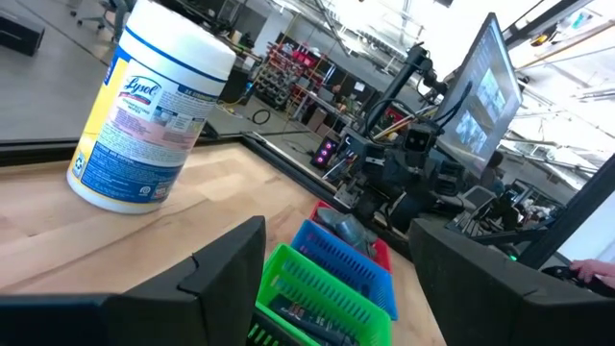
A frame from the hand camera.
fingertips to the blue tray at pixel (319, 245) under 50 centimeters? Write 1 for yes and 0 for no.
1
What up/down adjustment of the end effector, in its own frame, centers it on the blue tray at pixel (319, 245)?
17.0 centimeters down
